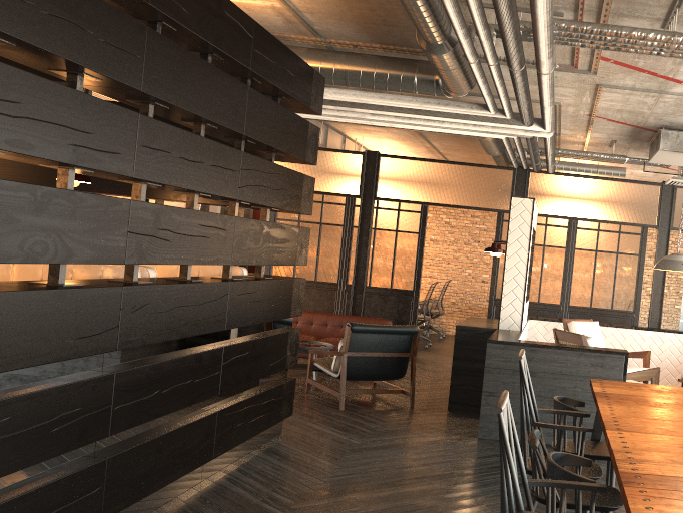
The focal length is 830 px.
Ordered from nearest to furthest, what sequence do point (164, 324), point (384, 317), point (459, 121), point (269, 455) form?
point (164, 324) → point (269, 455) → point (459, 121) → point (384, 317)

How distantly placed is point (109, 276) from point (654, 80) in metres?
4.30

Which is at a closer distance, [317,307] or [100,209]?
[100,209]

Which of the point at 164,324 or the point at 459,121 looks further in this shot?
the point at 459,121

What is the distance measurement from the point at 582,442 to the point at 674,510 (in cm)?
159

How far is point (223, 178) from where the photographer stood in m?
5.12

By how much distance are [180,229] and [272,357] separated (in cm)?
180

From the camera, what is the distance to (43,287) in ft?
12.3

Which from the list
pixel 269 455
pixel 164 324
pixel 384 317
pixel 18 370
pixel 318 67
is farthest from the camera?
pixel 384 317

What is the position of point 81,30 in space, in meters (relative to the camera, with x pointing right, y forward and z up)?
(-0.94, 3.69, 0.86)

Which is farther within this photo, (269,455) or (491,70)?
(269,455)

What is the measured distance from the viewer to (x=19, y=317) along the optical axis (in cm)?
349

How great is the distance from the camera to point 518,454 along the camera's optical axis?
284 cm

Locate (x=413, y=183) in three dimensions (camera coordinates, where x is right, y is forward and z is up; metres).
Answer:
(0.94, 11.24, 0.96)

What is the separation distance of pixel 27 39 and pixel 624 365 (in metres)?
4.85

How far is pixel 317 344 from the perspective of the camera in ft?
32.2

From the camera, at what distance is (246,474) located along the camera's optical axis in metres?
5.57

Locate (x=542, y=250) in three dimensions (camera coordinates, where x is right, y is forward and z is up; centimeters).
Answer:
(283, 1183, 9)

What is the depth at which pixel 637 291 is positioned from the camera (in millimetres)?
11451

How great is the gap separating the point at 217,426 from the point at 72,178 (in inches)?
78.0

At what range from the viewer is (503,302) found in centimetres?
794

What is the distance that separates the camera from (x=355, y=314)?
1140 cm

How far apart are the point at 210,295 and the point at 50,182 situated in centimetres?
240
